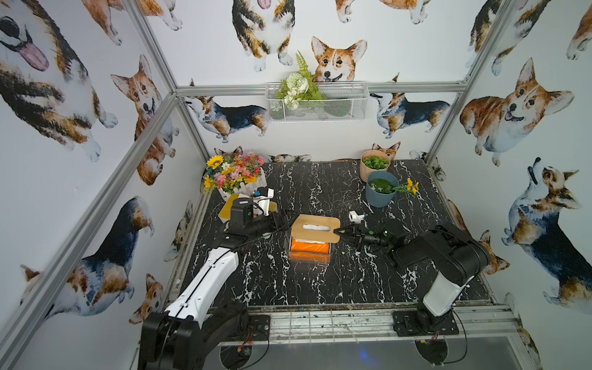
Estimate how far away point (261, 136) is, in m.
1.148
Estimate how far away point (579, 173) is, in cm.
58.6
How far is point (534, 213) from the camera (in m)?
0.699
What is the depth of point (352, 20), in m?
0.786
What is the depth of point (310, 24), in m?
0.794
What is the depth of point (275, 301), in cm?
80.7
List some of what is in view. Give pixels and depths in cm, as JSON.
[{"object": "yellow artificial flower sprig", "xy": [408, 187], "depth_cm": 93.3}, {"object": "aluminium frame post", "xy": [466, 86], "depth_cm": 93.5}, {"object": "white green artificial bouquet", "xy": [297, 86], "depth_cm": 80.1}, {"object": "blue-grey flower pot", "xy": [379, 191], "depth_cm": 103.1}, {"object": "colourful flowers white fence planter", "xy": [236, 172], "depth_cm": 96.3}, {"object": "peach succulent pot", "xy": [370, 161], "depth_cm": 106.9}]
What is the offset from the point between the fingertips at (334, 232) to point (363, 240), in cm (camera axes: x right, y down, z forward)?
9.1, 2.0, -4.4
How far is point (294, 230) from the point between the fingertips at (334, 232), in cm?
14.0
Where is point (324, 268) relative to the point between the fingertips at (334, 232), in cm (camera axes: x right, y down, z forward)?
-3.0, 15.5, 6.9
